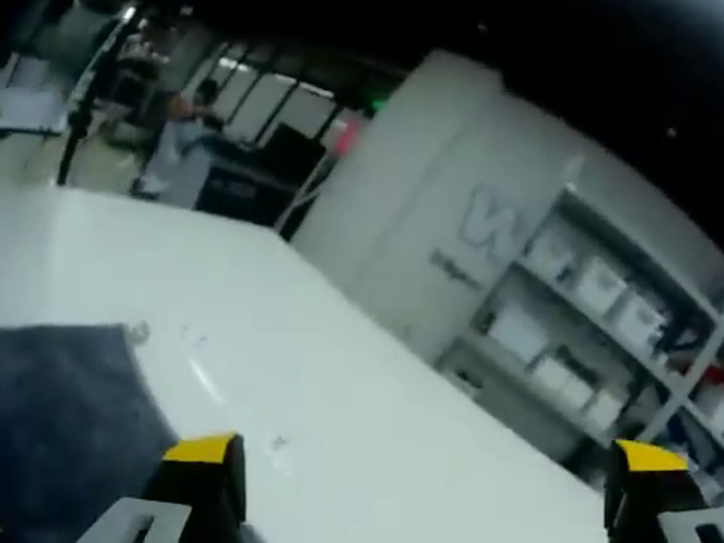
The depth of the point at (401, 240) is 2.63 m.
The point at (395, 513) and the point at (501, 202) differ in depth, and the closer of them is the point at (395, 513).
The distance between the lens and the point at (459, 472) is 0.46 m.
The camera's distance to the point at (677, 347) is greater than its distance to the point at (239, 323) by 1.04 m.
